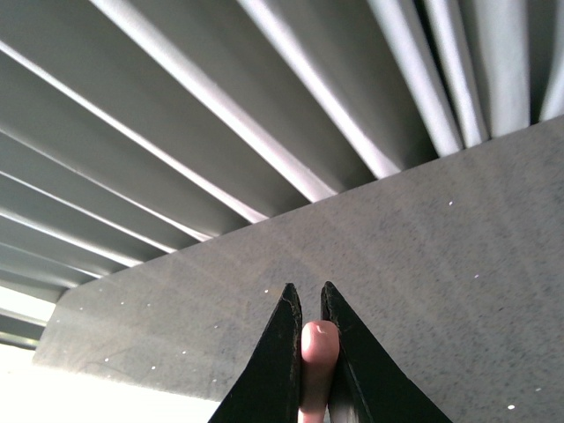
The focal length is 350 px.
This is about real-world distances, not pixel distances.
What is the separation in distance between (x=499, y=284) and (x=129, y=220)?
65.3 cm

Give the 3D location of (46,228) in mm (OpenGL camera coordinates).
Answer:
(-498, -29, -734)

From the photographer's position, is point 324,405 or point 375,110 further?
point 375,110

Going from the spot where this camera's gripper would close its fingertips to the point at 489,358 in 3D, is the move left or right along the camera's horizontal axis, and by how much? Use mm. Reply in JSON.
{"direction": "right", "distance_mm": 208}

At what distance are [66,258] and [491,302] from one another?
2.946 feet

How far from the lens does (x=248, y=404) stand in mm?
59

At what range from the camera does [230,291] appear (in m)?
0.645

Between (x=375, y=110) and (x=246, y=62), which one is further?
(x=375, y=110)

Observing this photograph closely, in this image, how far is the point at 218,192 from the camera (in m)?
0.615

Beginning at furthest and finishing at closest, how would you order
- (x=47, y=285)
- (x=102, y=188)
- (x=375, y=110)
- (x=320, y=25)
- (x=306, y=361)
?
(x=47, y=285), (x=102, y=188), (x=375, y=110), (x=320, y=25), (x=306, y=361)

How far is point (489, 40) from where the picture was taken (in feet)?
1.210

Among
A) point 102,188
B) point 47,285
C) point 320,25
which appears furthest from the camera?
point 47,285

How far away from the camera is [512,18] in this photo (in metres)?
0.343

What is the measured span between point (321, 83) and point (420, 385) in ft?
1.198

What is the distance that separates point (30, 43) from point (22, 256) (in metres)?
0.653

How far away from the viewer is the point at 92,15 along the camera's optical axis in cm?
40.8

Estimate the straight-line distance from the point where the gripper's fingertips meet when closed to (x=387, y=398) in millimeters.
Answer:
42

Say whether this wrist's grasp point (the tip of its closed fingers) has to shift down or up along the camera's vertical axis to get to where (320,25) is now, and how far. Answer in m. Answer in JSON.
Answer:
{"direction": "up", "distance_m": 0.233}

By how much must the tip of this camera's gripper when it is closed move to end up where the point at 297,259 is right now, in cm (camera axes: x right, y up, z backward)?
(1.8, -5.2, -48.8)

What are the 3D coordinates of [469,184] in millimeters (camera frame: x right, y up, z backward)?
(254, 41, -473)

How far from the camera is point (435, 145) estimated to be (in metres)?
0.526

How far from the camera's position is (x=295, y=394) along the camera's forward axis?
0.217ft

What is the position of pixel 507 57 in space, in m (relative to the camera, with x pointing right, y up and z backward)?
(0.246, 0.172, -0.380)

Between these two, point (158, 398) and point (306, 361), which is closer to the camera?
point (306, 361)

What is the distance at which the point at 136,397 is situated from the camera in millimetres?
646

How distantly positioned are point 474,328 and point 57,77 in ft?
1.877

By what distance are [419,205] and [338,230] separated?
0.427ft
